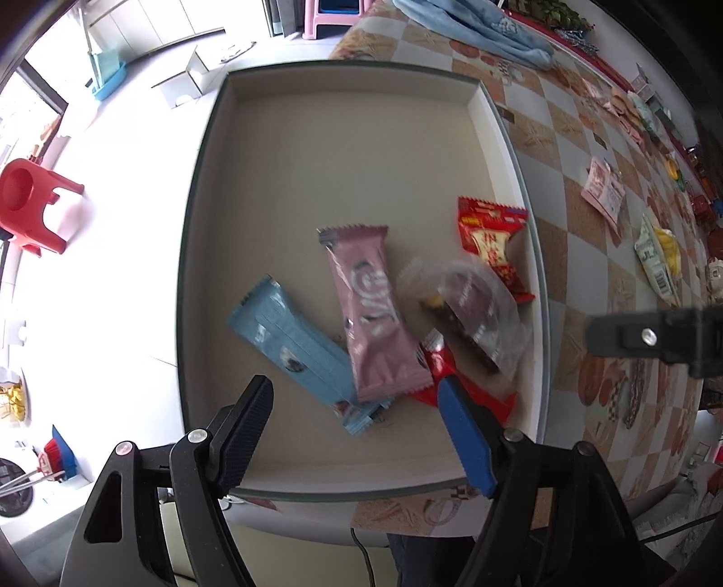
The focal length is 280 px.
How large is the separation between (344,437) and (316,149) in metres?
0.201

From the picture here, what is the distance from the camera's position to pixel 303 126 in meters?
0.183

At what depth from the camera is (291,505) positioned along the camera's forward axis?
6.13 inches

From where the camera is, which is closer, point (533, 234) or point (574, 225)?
point (533, 234)

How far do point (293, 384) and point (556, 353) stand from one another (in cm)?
20.0

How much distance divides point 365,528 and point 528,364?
0.543ft

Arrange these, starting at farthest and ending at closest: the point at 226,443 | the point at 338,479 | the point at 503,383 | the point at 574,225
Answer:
the point at 574,225
the point at 503,383
the point at 338,479
the point at 226,443

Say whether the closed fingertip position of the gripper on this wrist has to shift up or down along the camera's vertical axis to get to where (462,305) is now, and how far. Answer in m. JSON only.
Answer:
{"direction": "up", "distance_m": 0.036}

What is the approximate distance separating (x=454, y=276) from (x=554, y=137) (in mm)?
252

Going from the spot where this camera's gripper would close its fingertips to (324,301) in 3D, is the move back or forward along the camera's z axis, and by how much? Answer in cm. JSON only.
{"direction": "forward", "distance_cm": 3.9}

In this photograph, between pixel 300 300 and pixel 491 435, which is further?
pixel 300 300

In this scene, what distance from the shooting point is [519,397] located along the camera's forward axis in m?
0.166

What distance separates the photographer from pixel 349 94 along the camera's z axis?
0.190m

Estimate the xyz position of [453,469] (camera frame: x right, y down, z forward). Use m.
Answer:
(0.062, 0.104, 0.148)

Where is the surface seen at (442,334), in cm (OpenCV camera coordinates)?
(5.3, 1.7, 16.5)

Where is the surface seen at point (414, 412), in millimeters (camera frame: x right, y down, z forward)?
(37, 67, 165)

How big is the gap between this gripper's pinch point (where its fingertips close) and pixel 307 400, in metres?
0.048

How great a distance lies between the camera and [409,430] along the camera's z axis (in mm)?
164

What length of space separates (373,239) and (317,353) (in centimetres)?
7.1

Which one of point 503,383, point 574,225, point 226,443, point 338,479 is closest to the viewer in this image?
point 226,443

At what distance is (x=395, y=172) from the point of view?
18.3cm

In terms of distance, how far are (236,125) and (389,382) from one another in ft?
0.739

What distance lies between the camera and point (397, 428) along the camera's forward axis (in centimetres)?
16.3

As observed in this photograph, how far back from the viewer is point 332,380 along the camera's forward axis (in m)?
0.148

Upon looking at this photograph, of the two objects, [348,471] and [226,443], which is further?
[348,471]

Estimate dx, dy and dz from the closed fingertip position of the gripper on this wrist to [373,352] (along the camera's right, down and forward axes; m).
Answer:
(0.010, -0.011, 0.013)

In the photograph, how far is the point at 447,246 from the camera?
0.179 m
